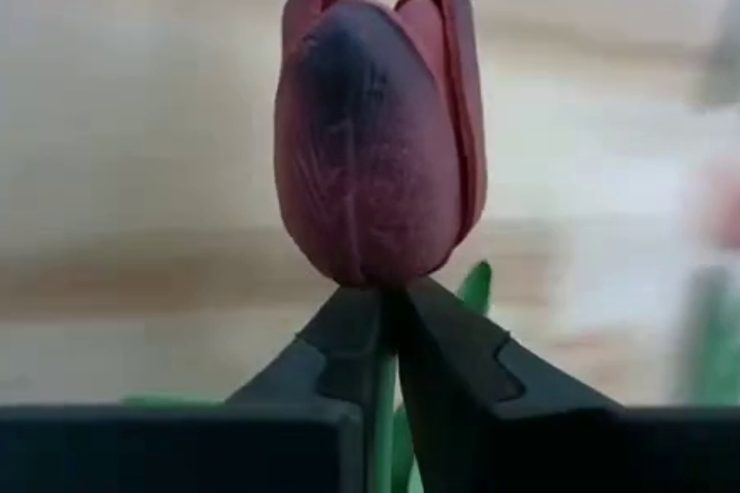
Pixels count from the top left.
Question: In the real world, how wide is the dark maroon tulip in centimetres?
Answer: 3.2

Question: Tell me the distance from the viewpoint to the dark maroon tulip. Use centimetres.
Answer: 7.6

